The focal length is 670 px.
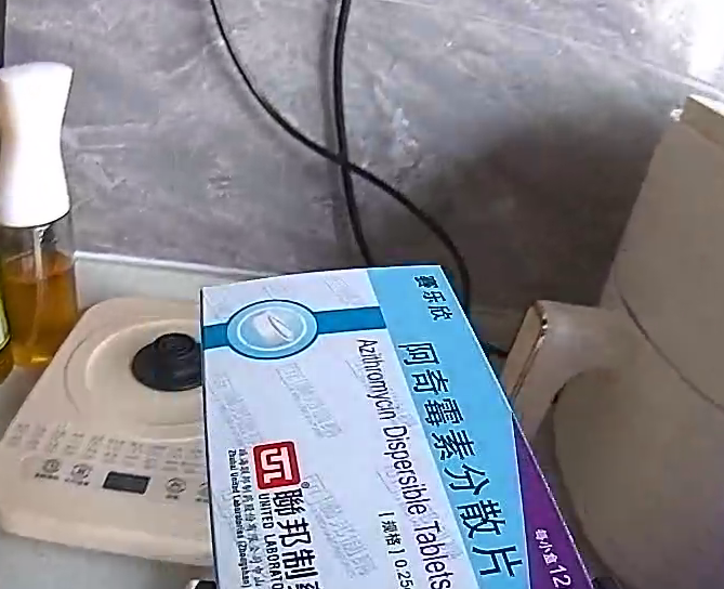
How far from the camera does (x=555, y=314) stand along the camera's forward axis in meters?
0.335

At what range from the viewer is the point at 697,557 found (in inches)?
11.70

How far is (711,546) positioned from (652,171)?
210mm

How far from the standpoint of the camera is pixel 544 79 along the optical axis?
0.425 metres

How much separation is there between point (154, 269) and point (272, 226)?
9.7 centimetres

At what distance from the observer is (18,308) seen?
42.3cm

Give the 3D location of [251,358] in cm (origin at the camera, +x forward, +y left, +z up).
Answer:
(14.3, 2.4, -1.4)

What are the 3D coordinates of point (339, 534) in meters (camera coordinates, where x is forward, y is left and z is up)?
(0.108, 0.004, -0.040)

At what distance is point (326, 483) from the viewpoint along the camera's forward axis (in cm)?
11.6

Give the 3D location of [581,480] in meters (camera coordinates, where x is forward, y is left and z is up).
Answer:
(0.366, -0.130, -0.107)

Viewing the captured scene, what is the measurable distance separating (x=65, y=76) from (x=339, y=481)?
362 millimetres

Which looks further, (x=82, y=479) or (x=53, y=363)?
(x=53, y=363)

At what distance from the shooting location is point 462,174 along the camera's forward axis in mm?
459

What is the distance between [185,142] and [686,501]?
390mm

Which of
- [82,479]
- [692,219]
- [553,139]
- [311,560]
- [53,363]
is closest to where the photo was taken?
[311,560]

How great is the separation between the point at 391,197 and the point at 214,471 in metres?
0.368

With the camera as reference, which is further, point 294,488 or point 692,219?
point 692,219

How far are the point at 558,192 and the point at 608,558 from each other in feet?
0.836

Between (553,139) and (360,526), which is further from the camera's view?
(553,139)

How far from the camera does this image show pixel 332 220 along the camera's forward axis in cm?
48.0

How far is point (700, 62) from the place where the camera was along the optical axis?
16.06 inches

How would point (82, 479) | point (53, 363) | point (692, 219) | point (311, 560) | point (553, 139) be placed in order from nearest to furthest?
point (311, 560) < point (692, 219) < point (82, 479) < point (53, 363) < point (553, 139)

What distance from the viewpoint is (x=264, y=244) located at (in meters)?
0.489
